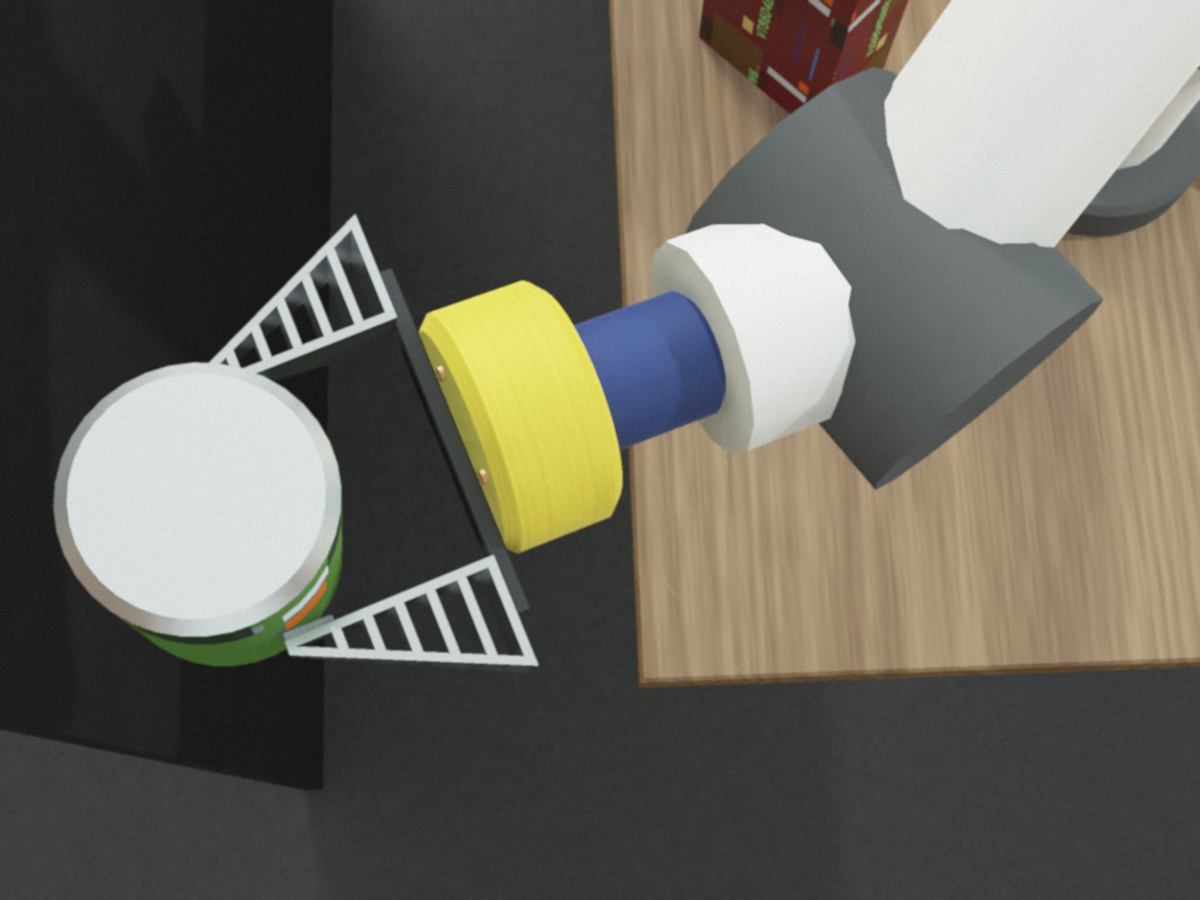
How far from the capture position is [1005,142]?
43.4cm

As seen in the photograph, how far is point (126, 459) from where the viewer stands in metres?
0.381

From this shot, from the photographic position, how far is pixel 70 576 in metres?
0.836

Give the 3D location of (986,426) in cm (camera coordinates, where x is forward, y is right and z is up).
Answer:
(79.9, 21.3, 1.3)

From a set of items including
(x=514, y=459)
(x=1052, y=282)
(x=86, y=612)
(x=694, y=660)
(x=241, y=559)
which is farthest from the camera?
(x=86, y=612)

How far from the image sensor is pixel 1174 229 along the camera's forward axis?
32.67 inches

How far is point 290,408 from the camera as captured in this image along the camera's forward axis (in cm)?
39.1

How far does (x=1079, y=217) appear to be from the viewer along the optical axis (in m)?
0.805

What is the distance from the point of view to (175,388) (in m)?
0.387

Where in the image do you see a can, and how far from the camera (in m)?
(203, 511), 0.381 m

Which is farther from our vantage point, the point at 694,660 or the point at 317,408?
the point at 317,408

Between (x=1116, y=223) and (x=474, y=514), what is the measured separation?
0.510 metres

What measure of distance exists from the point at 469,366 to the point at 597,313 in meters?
1.317

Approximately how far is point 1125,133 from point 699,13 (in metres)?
0.468

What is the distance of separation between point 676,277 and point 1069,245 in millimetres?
436

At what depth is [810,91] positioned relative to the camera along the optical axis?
0.810 metres

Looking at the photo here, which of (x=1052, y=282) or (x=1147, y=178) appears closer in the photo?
(x=1052, y=282)

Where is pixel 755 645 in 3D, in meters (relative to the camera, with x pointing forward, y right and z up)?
(0.767, 0.082, -0.103)
